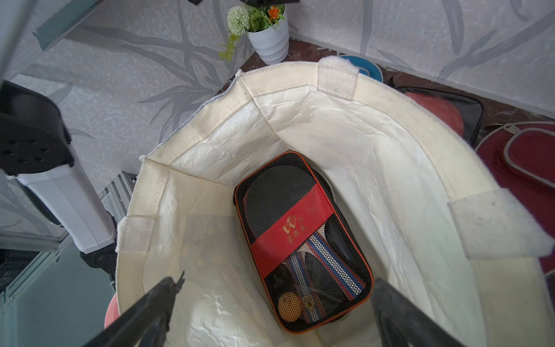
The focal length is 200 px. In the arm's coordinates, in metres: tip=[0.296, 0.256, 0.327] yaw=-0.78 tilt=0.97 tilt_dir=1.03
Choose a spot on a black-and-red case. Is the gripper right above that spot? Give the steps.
Black-and-red case: pixel (315, 272)
Where the gripper would land: (322, 283)
Error right in the image ≈ -0.009 m
Error up in the image ≈ 0.013 m
Image right, in the arm's axes = (cos(yaw), sin(yaw)) = (cos(-0.78), sin(-0.78)) = (0.711, -0.703)
Image up, in the arm's axes = (-sin(yaw), cos(yaw)) = (0.703, 0.711)
Move = error right · image right + error up · image up = -0.009 · (0.711, -0.703) + 0.013 · (0.703, 0.711) = (0.003, 0.016) m
Target = tip + move = (0.296, 0.256) + (0.003, 0.016) = (0.299, 0.272) m
Length of the move = √(0.003² + 0.016²) = 0.016 m
Lined up (within 0.02 m)? 0.016 < 0.02, so yes
